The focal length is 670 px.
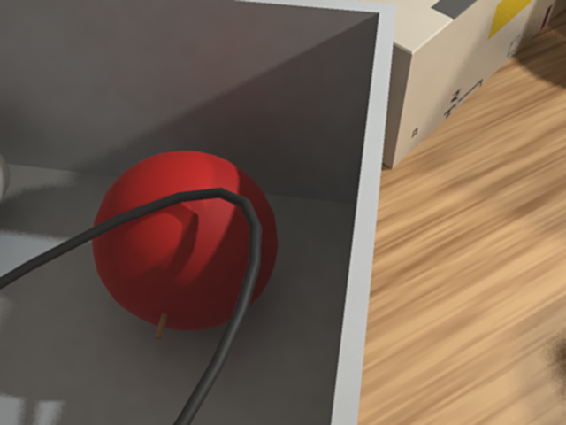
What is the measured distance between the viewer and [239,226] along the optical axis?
0.26 m

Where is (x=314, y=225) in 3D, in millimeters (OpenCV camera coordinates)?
(16, 6, 338)

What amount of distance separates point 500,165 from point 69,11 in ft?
0.76

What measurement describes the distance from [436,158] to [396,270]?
7.8 centimetres

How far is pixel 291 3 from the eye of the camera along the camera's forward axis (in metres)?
0.26

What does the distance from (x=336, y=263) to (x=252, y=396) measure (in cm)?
7.7

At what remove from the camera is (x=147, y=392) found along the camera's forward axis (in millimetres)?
286

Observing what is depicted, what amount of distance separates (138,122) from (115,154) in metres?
0.03

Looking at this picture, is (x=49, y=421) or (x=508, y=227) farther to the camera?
(x=508, y=227)

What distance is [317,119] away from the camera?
0.30 meters

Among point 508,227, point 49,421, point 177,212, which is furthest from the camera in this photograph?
point 508,227

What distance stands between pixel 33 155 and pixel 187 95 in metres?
0.11

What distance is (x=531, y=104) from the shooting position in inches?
15.46

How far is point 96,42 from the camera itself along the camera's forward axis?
28.7 cm

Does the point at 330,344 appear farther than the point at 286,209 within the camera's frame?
No

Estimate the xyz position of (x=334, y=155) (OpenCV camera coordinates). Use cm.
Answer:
(2.5, -2.7, 31.9)

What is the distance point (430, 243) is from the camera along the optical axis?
0.33 meters

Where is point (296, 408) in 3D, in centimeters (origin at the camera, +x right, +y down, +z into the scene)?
(0.6, 8.2, 28.1)

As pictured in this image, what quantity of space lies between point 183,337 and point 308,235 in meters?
0.08

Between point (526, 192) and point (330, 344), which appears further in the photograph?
point (526, 192)

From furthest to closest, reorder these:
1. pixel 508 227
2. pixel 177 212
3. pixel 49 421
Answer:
pixel 508 227, pixel 49 421, pixel 177 212

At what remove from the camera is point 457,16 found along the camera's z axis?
0.32m

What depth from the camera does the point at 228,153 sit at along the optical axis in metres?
0.33
